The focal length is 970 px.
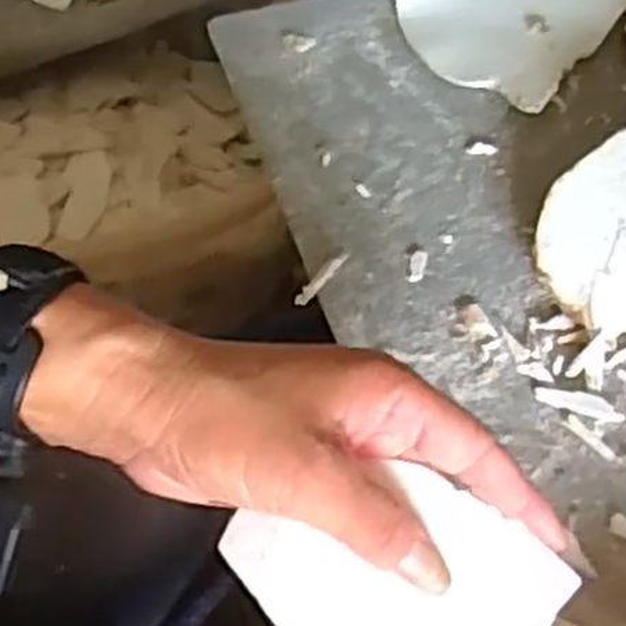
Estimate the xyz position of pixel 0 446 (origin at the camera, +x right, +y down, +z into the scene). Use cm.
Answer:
(-9.6, 4.0, 32.0)

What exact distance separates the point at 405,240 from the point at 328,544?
19.7cm

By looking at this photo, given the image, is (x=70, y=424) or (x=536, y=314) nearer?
(x=70, y=424)

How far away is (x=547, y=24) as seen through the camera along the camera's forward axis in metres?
0.55

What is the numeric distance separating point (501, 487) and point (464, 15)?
13.20 inches

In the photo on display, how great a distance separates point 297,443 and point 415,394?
0.05 m

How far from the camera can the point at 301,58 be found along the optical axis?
55.3cm

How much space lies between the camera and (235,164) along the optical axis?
1.06m

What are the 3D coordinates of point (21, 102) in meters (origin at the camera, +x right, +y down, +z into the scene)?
(-0.313, -0.231, 1.066)

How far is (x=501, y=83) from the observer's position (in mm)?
523

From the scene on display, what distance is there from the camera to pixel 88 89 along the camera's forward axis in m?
1.08

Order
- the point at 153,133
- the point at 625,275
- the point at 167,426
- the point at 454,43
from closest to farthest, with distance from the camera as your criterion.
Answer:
the point at 167,426, the point at 625,275, the point at 454,43, the point at 153,133

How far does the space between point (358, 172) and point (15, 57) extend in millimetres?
581

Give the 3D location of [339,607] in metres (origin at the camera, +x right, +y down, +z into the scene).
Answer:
(0.009, 0.090, 0.316)

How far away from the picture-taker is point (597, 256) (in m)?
0.44

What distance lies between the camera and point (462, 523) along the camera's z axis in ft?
1.07

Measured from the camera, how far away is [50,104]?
1064mm

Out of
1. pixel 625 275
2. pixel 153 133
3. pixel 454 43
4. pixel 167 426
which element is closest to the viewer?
pixel 167 426

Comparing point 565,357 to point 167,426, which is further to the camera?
point 565,357

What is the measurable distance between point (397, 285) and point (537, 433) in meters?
0.10

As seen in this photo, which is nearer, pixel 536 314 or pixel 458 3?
pixel 536 314

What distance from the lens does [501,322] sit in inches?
17.78

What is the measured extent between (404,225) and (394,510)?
212mm
